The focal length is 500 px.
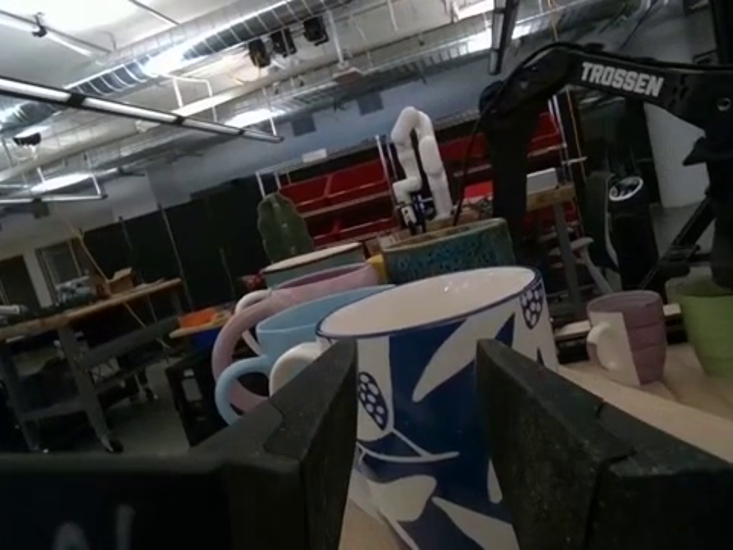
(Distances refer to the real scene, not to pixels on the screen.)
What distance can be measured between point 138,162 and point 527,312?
18.692 feet

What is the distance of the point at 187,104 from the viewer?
16.022 feet

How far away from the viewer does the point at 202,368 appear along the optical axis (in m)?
3.114

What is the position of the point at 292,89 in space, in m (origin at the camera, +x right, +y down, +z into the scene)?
(-0.747, -1.876, 5.035)

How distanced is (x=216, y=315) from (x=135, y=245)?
1839mm

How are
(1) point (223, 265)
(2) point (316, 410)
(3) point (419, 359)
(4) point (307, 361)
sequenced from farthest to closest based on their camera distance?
(1) point (223, 265)
(4) point (307, 361)
(3) point (419, 359)
(2) point (316, 410)

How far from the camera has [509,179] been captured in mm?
692

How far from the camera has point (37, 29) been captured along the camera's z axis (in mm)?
3514

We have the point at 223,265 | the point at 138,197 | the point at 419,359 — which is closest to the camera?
the point at 419,359

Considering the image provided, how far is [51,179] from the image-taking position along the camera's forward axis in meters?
5.023

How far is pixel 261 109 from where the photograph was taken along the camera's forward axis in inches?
202.45

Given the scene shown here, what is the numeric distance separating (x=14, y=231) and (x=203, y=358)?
317.3cm

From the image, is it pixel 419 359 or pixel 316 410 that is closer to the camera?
pixel 316 410

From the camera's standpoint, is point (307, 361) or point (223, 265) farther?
point (223, 265)

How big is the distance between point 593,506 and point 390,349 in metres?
0.090

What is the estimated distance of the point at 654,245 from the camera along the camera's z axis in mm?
1728

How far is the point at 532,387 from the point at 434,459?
8.3 centimetres

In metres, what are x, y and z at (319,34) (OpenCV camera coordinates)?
(-0.425, -2.204, 4.549)

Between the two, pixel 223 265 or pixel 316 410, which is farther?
pixel 223 265

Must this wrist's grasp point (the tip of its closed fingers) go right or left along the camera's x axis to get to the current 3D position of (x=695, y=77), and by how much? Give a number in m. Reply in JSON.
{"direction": "right", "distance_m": 0.324}

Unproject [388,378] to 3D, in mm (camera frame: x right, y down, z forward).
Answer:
(7, 31, 150)

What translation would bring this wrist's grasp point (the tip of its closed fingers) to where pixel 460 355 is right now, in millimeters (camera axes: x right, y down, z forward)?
(14, 4, 36)

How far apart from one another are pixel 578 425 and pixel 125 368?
4226mm

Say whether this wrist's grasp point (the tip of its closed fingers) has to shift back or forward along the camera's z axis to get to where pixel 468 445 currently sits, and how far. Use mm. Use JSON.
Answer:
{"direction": "forward", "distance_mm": 40}

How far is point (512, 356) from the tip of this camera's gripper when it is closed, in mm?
21

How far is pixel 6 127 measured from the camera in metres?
4.201

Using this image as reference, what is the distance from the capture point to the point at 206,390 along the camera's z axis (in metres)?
3.086
